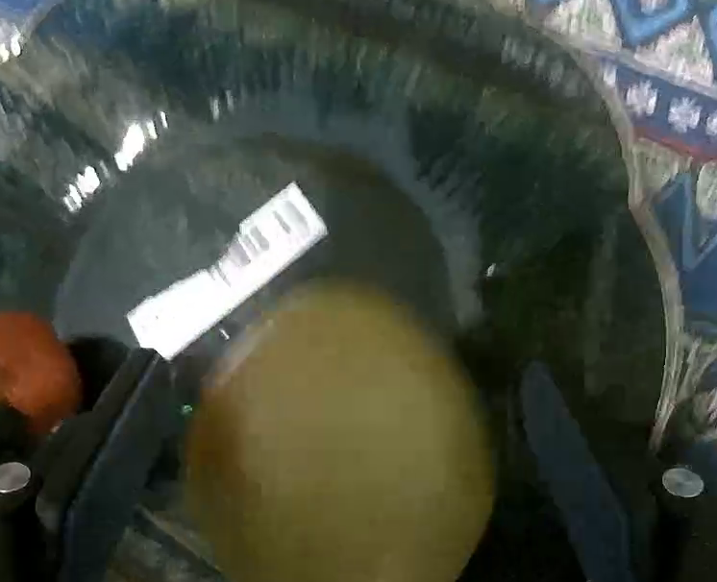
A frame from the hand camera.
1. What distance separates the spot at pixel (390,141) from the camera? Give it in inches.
About 6.8 in from the camera.
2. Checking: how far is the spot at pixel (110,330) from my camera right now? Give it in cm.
19.3 cm from the camera.
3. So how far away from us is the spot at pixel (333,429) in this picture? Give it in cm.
Close to 11.8 cm.
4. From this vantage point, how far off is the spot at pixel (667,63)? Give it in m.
0.163 m from the camera.
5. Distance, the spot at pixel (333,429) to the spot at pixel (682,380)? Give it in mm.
Somewhere around 88 mm.
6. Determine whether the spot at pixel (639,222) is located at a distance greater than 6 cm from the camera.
Yes.
